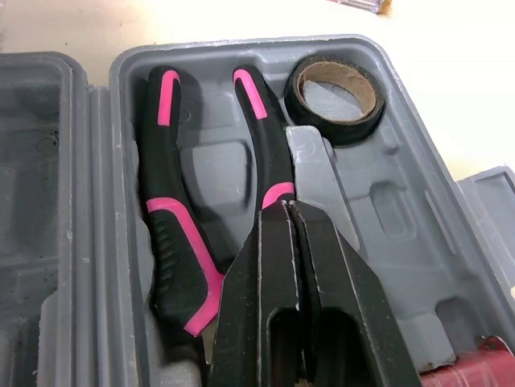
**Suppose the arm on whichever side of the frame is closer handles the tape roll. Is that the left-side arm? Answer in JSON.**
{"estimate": "no"}

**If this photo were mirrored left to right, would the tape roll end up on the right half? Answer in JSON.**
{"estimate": "no"}

